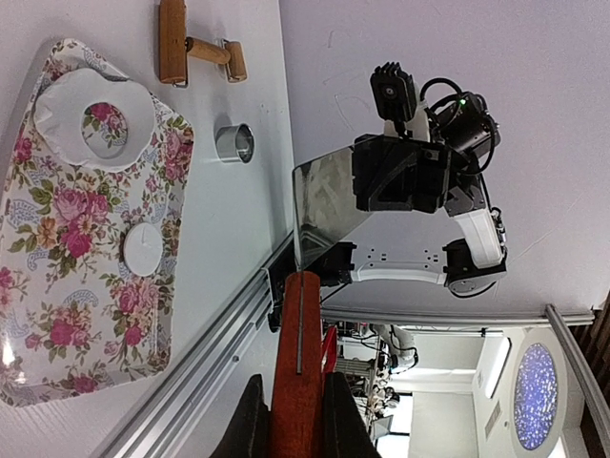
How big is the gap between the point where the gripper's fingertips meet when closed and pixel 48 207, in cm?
23.7

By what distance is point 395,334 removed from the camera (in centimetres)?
207.2

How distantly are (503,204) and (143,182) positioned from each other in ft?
2.527

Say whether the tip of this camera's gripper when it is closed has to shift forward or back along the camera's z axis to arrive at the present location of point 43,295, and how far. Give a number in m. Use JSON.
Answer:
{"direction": "forward", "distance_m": 0.106}

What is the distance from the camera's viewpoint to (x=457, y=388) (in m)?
4.668

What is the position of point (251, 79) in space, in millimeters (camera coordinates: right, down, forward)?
(-84, -262, 549)

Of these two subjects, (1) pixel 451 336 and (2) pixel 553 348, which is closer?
(2) pixel 553 348

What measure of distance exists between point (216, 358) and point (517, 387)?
3.686 m

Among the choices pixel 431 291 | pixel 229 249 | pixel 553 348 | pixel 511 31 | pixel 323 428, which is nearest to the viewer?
pixel 323 428

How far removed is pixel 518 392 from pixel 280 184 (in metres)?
3.608

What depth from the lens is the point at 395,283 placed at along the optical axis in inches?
32.73

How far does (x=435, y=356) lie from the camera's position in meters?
4.649

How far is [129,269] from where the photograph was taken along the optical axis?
0.968 feet

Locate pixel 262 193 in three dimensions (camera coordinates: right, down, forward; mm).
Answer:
(-65, -57, 613)

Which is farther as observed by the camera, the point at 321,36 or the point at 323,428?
the point at 321,36

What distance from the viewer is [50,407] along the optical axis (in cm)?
19.0

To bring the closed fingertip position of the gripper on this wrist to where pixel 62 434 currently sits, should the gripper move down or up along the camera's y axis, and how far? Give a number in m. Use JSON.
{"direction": "down", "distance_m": 0.137}

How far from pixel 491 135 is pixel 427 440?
5361mm

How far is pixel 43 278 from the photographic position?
201mm

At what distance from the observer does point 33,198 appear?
0.192 metres

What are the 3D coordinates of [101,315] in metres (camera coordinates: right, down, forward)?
(-0.183, 0.086, 0.259)

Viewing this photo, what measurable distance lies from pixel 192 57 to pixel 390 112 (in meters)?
0.270

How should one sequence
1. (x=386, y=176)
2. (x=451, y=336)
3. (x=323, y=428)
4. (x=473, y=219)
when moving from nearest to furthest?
(x=323, y=428)
(x=386, y=176)
(x=473, y=219)
(x=451, y=336)

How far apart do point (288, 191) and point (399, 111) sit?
1.553 ft

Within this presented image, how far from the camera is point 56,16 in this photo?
0.184 metres

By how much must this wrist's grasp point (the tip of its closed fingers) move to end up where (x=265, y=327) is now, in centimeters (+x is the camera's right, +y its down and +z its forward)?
(-6.2, 15.0, 51.3)

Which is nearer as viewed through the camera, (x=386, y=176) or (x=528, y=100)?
(x=386, y=176)
